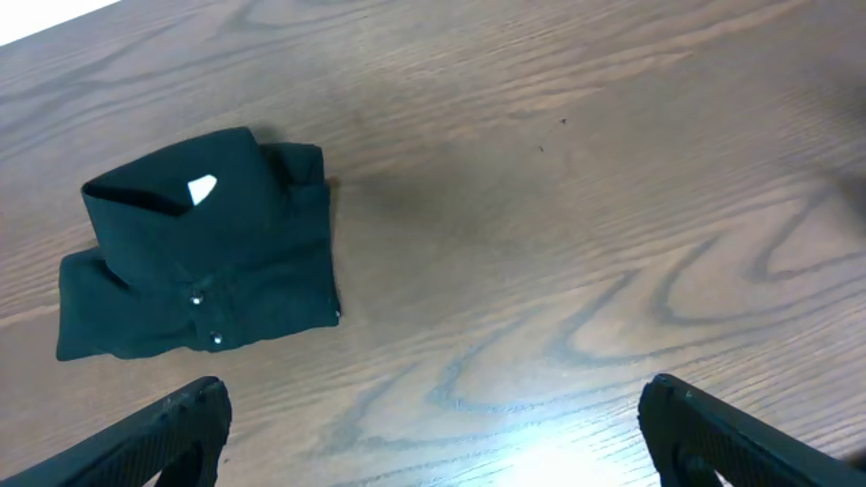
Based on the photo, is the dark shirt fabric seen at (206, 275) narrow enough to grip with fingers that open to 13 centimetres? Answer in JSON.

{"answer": false}

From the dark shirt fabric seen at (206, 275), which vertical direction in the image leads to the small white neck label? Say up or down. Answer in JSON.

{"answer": "up"}

